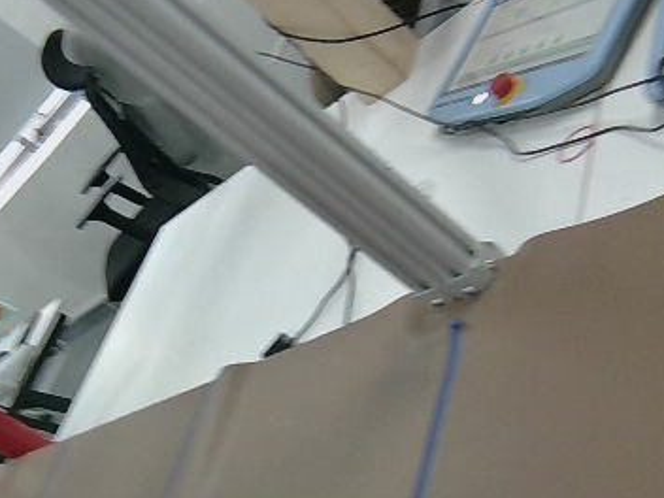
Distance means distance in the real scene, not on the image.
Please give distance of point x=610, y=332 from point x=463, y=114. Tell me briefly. Straight-line distance, point x=610, y=332 to point x=463, y=114: 0.568m.
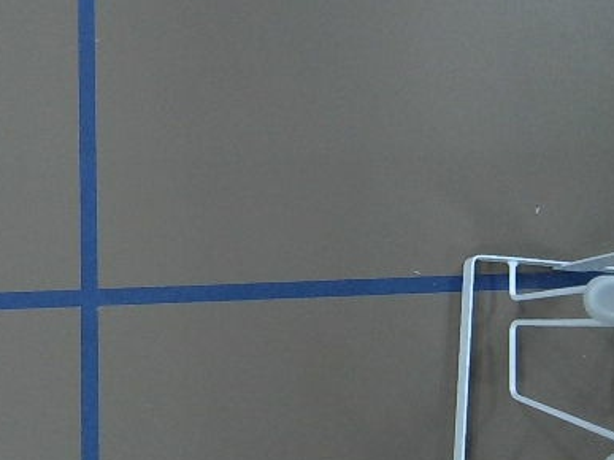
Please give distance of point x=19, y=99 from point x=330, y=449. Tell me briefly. Straight-line distance, point x=19, y=99 to point x=330, y=449: 0.284m.
